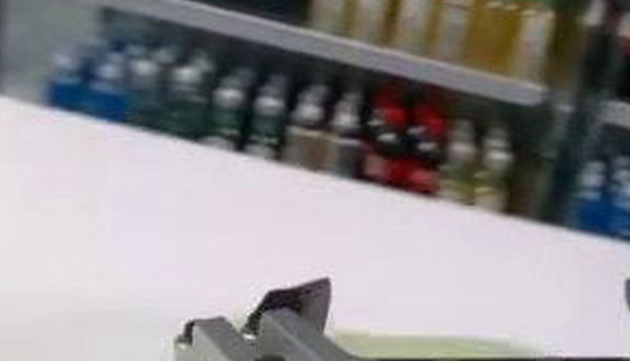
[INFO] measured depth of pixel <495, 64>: 1.25 metres
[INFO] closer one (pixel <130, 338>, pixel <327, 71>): pixel <130, 338>
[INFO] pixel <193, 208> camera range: 0.51 metres
